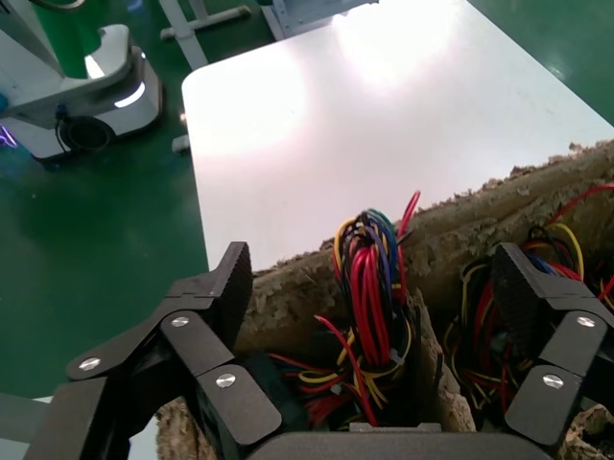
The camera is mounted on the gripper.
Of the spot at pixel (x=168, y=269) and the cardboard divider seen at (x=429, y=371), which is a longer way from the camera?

spot at pixel (x=168, y=269)

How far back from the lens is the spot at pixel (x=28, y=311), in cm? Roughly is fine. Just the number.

156

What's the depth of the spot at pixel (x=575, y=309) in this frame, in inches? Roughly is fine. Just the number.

4

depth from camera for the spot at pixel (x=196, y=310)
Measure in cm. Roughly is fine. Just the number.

11

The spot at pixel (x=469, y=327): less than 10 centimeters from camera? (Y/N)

N

